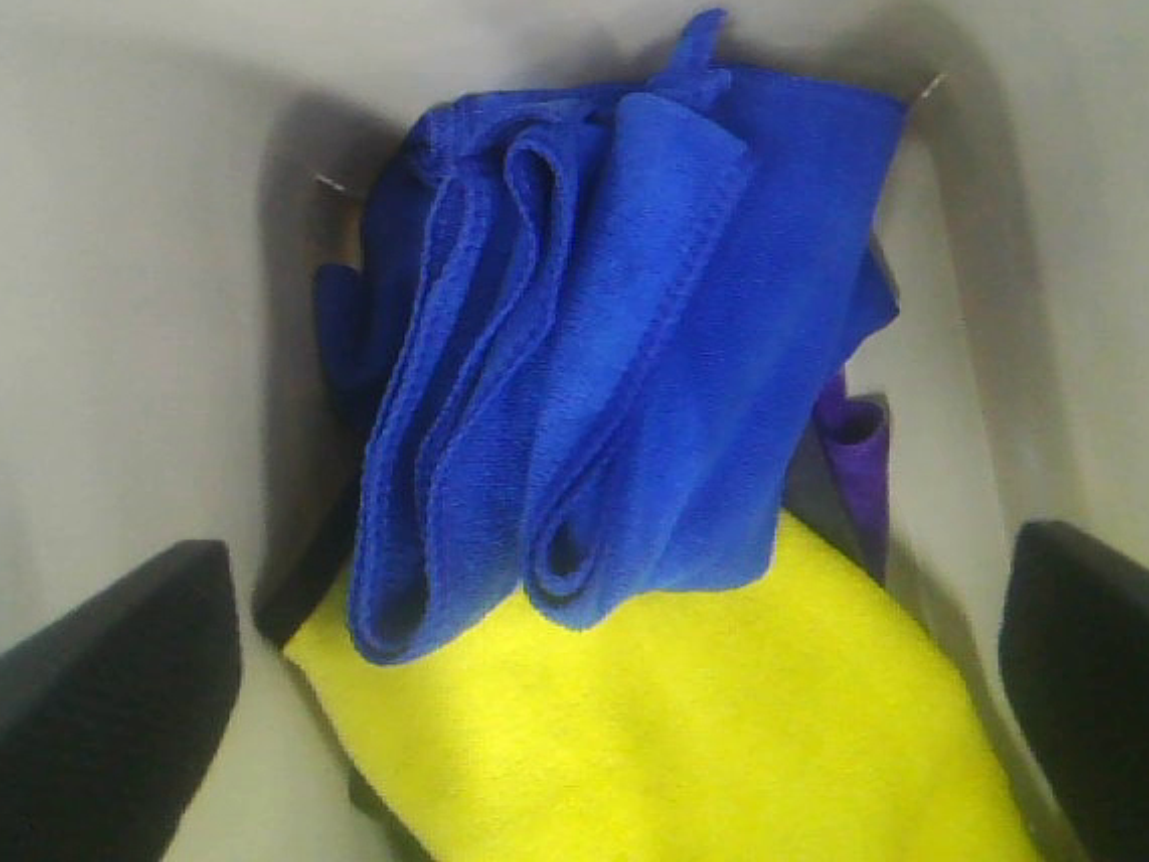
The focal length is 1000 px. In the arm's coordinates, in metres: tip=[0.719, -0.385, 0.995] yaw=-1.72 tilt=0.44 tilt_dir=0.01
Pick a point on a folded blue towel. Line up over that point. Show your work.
Folded blue towel: pixel (612, 299)
Spot straight below the gripper: (639, 503)
Error right in the image ≈ -0.007 m
Error up in the image ≈ 0.053 m
Image right, in the arm's axes = (cos(yaw), sin(yaw)) = (cos(-1.72), sin(-1.72)) = (-0.149, -0.989)
Image up, in the arm's axes = (-sin(yaw), cos(yaw)) = (0.989, -0.149)
Move = error right · image right + error up · image up = -0.007 · (-0.149, -0.989) + 0.053 · (0.989, -0.149) = (0.053, -0.001) m
Goal = tip + move = (0.719, -0.385) + (0.053, -0.001) = (0.772, -0.386) m
Length of the move = √(0.053² + (-0.001)²) = 0.053 m
Lined up before the move (within 0.02 m)? 0.053 ≥ 0.02, so no
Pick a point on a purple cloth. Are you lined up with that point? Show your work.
Purple cloth: pixel (854, 442)
Spot straight below the gripper: (639, 503)
Error right in the image ≈ 0.073 m
Error up in the image ≈ 0.015 m
Image right, in the arm's axes = (cos(yaw), sin(yaw)) = (cos(-1.72), sin(-1.72)) = (-0.149, -0.989)
Image up, in the arm's axes = (-sin(yaw), cos(yaw)) = (0.989, -0.149)
Move = error right · image right + error up · image up = 0.073 · (-0.149, -0.989) + 0.015 · (0.989, -0.149) = (0.004, -0.074) m
Goal = tip + move = (0.719, -0.385) + (0.004, -0.074) = (0.723, -0.459) m
Length of the move = √(0.004² + (-0.074)²) = 0.074 m
Lined up (within 0.02 m)? 0.074 ≥ 0.02, so no
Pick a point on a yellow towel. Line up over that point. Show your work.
Yellow towel: pixel (713, 744)
Spot straight below the gripper: (639, 503)
Error right in the image ≈ 0.021 m
Error up in the image ≈ -0.074 m
Image right, in the arm's axes = (cos(yaw), sin(yaw)) = (cos(-1.72), sin(-1.72)) = (-0.149, -0.989)
Image up, in the arm's axes = (-sin(yaw), cos(yaw)) = (0.989, -0.149)
Move = error right · image right + error up · image up = 0.021 · (-0.149, -0.989) + (-0.074) · (0.989, -0.149) = (-0.076, -0.010) m
Goal = tip + move = (0.719, -0.385) + (-0.076, -0.010) = (0.643, -0.395) m
Length of the move = √((-0.076)² + (-0.010)²) = 0.077 m
Lined up before the move (within 0.02 m)? 0.077 ≥ 0.02, so no
